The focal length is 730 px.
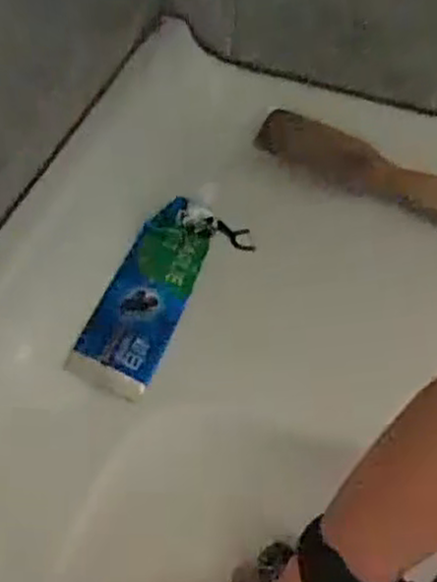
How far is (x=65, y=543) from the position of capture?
1.861 ft

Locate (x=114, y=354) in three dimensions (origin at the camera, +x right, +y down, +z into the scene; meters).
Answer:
(-0.075, 0.045, 0.519)

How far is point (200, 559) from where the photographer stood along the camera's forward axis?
0.596 metres

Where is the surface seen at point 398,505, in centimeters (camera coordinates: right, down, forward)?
(9.4, 11.4, 39.8)

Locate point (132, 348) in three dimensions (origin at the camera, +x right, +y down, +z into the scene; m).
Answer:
(-0.063, 0.042, 0.526)

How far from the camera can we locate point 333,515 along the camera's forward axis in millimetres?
412

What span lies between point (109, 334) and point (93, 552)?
0.601ft

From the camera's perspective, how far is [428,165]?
2.312 ft

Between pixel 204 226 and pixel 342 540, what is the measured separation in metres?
0.276

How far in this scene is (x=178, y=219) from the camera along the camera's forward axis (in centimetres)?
58.7

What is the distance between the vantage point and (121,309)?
0.538 m

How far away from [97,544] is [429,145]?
45.6cm

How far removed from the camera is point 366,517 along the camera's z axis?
0.403 metres

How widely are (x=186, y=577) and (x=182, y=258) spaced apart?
259 mm

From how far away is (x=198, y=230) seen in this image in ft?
1.941

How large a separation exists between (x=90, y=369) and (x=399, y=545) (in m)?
0.231

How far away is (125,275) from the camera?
550mm
